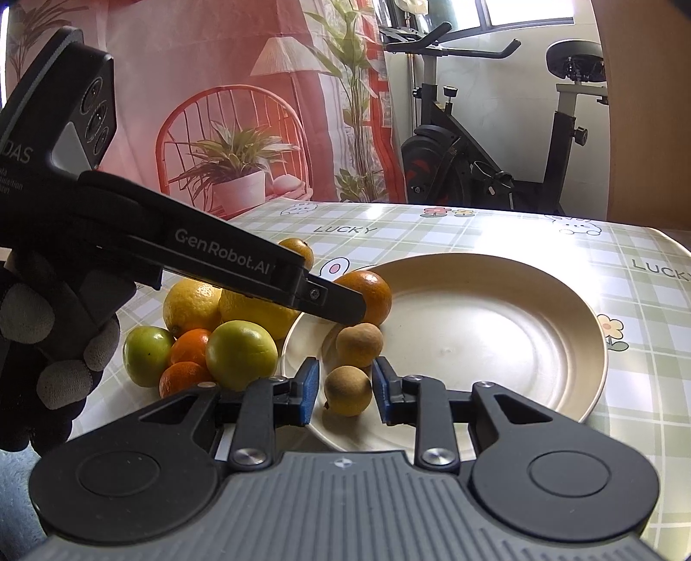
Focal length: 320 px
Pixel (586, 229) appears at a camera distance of 314 millimetres.
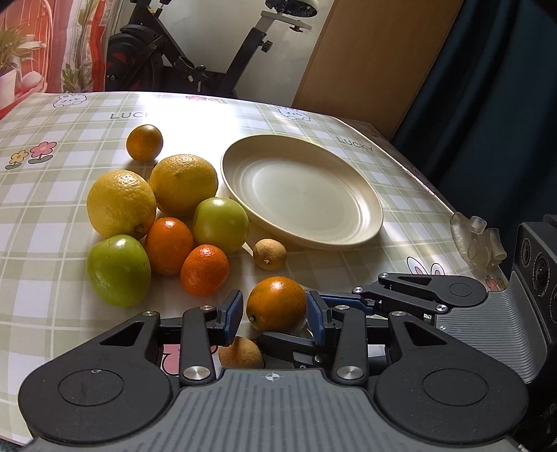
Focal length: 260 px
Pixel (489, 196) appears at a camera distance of 412 millimetres.
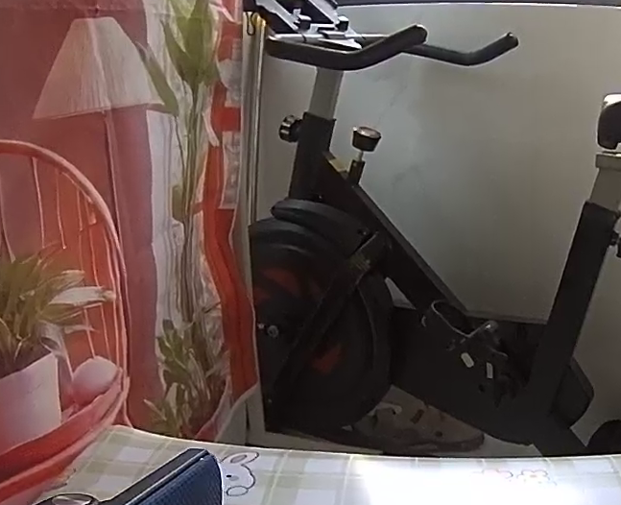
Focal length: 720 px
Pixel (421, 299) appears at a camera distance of 1326 millimetres.
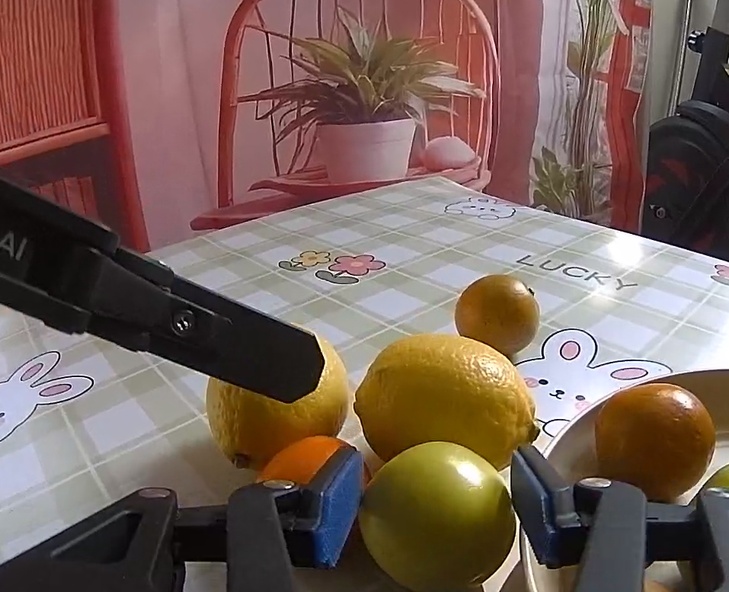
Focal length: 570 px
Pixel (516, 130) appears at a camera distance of 881 millimetres.
